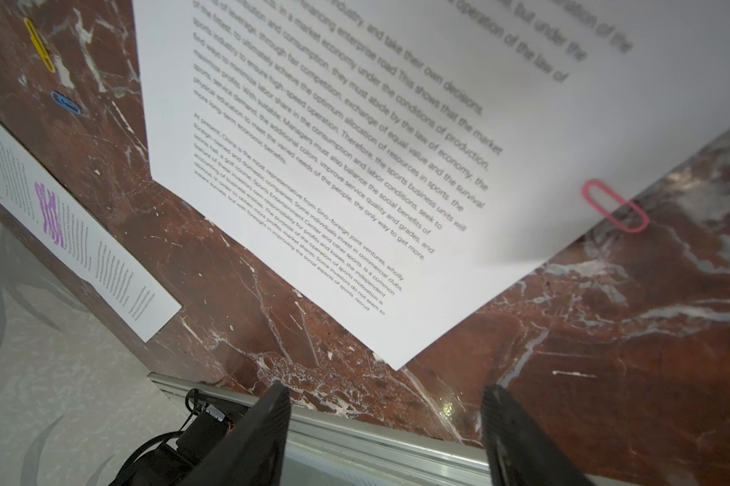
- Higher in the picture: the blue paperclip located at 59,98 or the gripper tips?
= The blue paperclip located at 59,98
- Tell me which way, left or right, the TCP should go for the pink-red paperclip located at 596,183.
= right
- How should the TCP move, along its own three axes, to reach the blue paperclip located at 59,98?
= 23.7 cm left; 7.6 cm up; 16.2 cm forward
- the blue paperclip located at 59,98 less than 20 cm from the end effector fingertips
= No
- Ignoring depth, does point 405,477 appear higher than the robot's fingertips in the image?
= No
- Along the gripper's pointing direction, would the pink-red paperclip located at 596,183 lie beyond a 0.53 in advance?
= Yes
